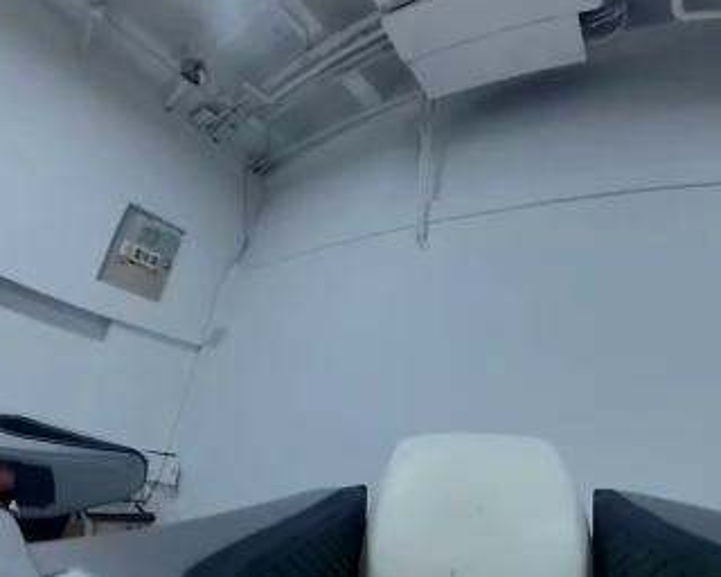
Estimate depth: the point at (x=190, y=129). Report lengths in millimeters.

Looks like 2397 mm.

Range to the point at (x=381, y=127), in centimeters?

Roughly 211.4 cm from the viewpoint.

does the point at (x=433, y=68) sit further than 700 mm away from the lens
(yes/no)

Yes.

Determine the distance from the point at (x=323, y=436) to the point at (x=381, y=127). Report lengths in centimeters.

Close to 178.6 cm.

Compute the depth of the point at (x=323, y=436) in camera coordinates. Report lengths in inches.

Depth: 57.5 in.

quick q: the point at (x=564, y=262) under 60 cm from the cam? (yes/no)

No.

